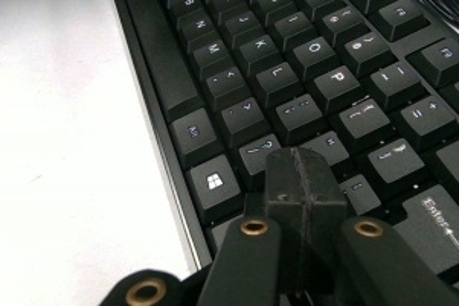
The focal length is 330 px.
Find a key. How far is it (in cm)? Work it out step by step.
Location: (302, 66)
Edges: (295, 67), (332, 49)
Span in pixels = √((332 - 295)² + (67 - 49)²) = 41 px
Physical span ≈ 1.7 cm
Distance = focal length × physical span / span in pixels = 330 × 1.7 / 41 = 13.7 cm
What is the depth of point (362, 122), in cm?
11.7
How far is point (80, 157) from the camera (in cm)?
15.3
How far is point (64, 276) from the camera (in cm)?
12.6
